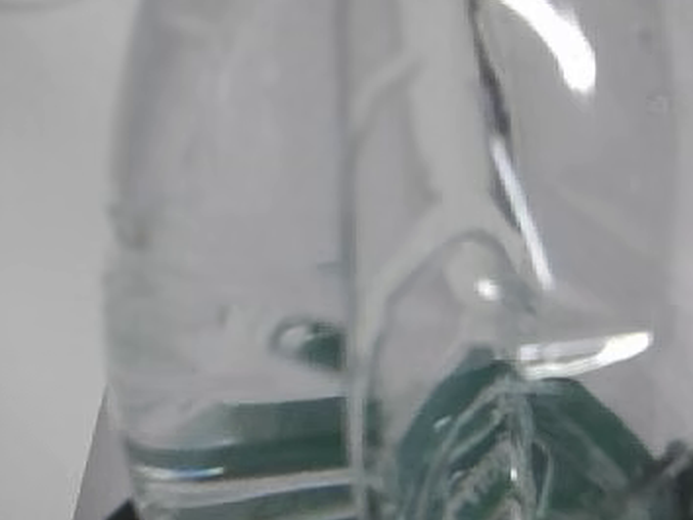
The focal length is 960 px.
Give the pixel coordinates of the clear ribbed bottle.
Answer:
[425,358]

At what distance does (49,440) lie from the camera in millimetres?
433

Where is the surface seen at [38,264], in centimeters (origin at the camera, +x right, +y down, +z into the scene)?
(-12.8, 0.2, 42.1)

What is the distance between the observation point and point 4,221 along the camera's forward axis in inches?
15.78

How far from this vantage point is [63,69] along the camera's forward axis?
1.426ft

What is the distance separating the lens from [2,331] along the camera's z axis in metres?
0.401

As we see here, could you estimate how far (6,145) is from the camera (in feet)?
1.315

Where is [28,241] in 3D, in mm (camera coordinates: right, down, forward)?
(-130, -7, 415)

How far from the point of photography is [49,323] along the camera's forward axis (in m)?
0.429

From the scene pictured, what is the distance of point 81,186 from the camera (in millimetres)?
448

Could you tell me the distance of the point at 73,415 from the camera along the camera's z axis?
448 mm
